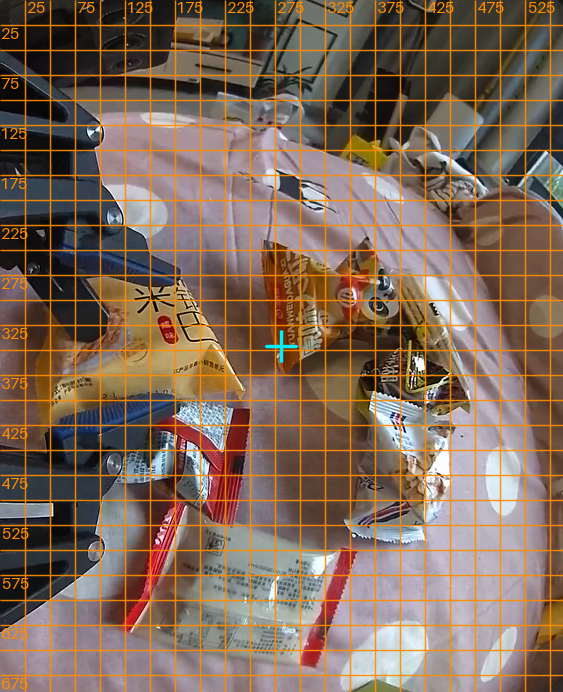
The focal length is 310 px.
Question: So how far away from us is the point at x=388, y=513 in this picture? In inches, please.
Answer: approximately 5.1 in

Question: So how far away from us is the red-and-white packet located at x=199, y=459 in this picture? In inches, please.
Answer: approximately 4.5 in

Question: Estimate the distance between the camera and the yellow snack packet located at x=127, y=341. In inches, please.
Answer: approximately 4.4 in

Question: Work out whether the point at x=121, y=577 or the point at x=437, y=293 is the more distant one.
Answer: the point at x=437, y=293

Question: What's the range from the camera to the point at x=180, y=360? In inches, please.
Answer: approximately 4.6 in

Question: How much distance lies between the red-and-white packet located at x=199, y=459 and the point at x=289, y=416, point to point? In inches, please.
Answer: approximately 2.6 in

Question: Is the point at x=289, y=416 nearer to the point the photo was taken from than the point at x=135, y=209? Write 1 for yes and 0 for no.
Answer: 1

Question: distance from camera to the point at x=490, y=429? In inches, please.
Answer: approximately 9.3 in

